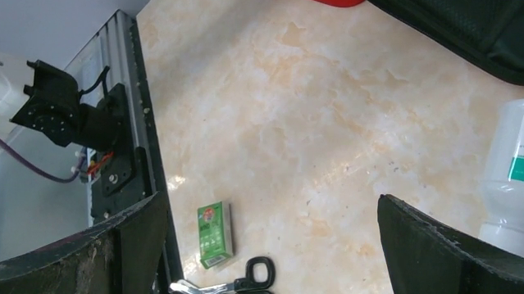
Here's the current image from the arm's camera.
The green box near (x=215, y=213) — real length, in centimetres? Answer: 6.1 cm
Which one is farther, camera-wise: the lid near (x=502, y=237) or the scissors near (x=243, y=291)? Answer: The scissors
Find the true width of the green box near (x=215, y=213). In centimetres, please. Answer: 3.6 cm
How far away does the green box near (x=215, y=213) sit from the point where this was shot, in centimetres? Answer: 38.1 cm
